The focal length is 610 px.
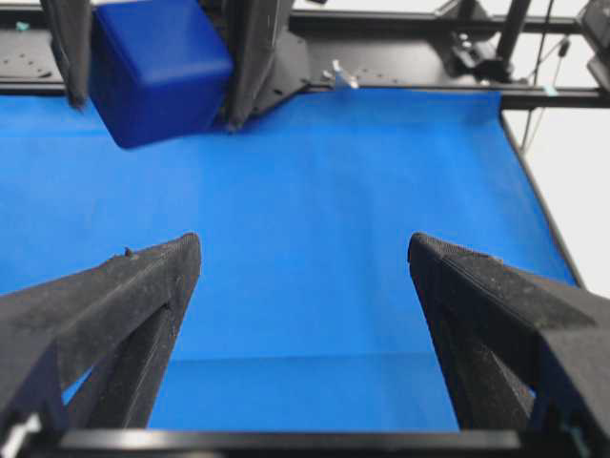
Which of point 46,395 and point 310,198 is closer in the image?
point 46,395

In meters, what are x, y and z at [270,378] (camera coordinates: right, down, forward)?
(-0.019, 0.112, 0.445)

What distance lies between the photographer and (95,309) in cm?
10.6

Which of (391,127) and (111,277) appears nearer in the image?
(111,277)

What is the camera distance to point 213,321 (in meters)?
0.474

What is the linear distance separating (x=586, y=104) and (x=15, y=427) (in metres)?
0.746

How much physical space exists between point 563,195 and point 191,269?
530mm

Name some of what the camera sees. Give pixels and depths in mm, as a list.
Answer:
- black frame rail (400, 100): 654 mm
- block (157, 67): 212 mm

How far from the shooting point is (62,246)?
0.512m

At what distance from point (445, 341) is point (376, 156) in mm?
494

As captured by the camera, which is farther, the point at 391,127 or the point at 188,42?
the point at 391,127

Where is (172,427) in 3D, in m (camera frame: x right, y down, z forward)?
(-0.084, 0.139, 0.415)

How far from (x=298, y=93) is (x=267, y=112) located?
1.82 inches

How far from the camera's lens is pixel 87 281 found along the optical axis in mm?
119

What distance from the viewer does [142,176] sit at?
0.573m

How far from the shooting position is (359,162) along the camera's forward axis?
61.0 cm

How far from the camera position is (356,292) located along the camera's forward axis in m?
0.502

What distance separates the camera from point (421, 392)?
0.446 metres
